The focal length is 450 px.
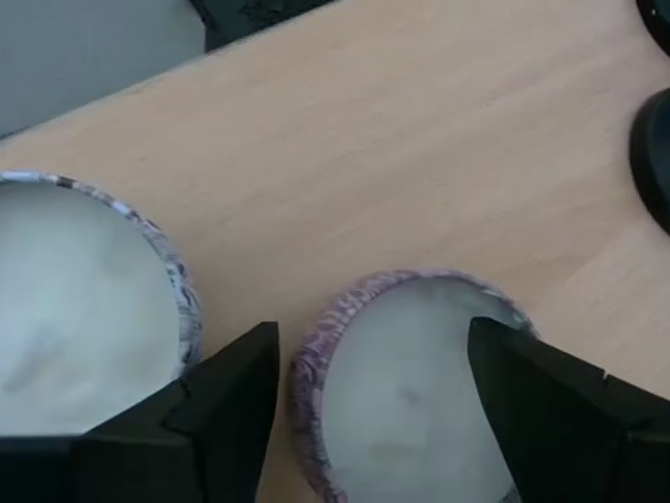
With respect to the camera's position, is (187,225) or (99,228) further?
(187,225)

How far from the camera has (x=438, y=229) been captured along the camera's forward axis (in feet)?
0.448

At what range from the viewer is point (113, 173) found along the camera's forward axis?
113 millimetres

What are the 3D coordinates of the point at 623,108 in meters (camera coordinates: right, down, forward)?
(0.109, -0.054, 0.171)

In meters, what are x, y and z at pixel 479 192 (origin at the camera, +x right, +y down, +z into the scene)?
(0.046, -0.019, 0.143)

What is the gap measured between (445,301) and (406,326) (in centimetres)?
1.2

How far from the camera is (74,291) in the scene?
0.082 metres

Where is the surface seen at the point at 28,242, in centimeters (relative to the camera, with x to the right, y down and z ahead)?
(-5.7, -0.2, 8.2)

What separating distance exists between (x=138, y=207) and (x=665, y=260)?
0.176m

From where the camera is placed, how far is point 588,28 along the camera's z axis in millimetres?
172

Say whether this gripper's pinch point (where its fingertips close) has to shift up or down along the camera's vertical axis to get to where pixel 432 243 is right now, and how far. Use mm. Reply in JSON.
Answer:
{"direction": "up", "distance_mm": 22}

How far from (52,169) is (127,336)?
5.4 cm

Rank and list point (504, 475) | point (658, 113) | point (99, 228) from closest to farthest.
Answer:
point (99, 228), point (504, 475), point (658, 113)

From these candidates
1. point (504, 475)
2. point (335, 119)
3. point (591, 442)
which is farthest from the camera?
point (335, 119)

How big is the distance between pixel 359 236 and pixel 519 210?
57 millimetres

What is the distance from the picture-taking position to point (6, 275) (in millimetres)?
80

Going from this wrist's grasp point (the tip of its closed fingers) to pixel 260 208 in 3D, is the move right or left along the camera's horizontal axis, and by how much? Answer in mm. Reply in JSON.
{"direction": "left", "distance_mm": 29}

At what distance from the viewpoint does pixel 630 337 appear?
5.99 inches

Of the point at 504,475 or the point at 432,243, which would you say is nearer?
the point at 504,475

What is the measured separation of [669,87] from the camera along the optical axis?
0.591 ft

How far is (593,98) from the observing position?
0.167m

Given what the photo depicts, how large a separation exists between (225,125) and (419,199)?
0.197ft

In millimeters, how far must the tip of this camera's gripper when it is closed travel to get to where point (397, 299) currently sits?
11

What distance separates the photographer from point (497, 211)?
144mm

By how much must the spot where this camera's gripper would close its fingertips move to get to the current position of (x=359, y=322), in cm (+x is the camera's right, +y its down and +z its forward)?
(-0.3, -0.4, -0.6)

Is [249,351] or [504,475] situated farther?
[504,475]

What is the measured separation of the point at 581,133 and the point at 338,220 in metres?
0.099
